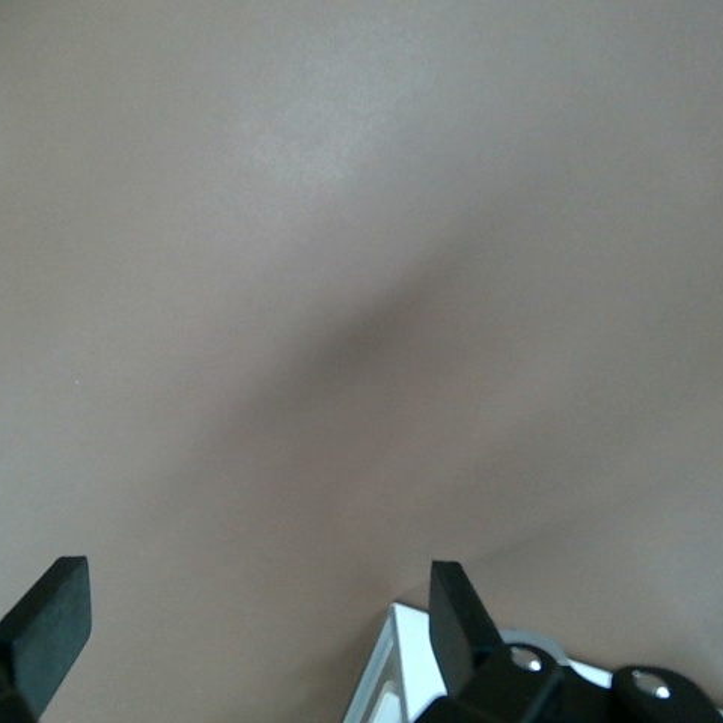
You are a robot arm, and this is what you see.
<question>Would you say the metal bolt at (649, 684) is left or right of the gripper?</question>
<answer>right</answer>
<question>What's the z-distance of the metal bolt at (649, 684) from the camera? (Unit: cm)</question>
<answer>9.7 cm</answer>
